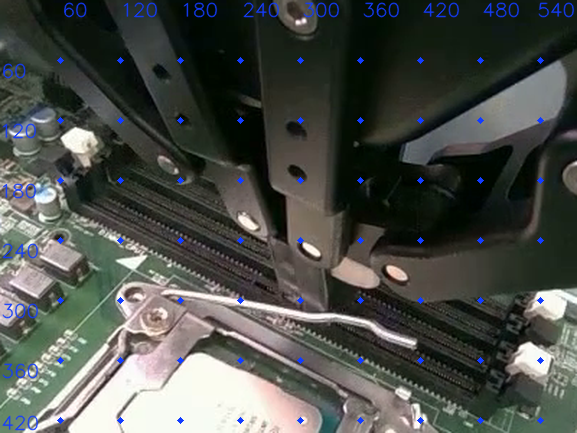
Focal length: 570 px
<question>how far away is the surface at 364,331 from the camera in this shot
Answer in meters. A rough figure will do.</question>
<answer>Around 0.16 meters</answer>
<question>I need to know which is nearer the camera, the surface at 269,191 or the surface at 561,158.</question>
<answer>The surface at 561,158</answer>
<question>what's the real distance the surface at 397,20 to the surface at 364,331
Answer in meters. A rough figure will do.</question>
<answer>Around 0.11 meters</answer>
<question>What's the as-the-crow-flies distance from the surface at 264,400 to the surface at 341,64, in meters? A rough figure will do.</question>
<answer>Around 0.10 meters</answer>
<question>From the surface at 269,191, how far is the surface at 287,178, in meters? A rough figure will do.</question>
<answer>Around 0.02 meters</answer>
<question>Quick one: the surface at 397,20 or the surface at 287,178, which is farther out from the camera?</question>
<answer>The surface at 287,178</answer>
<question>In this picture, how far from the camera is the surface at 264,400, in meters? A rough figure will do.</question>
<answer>Around 0.14 meters</answer>
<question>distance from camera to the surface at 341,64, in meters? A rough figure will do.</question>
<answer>Around 0.07 meters</answer>
